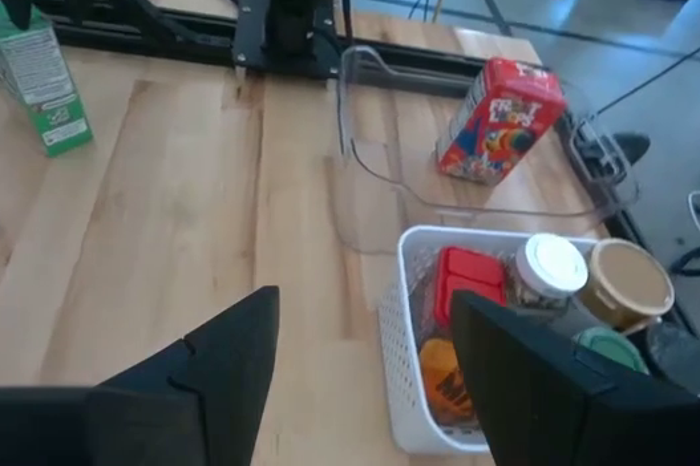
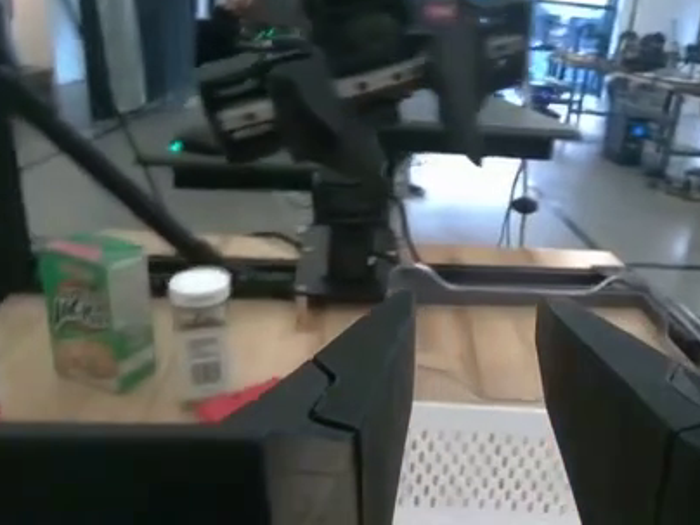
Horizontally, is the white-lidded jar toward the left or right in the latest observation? left
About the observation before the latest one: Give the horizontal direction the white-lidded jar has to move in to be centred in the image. left
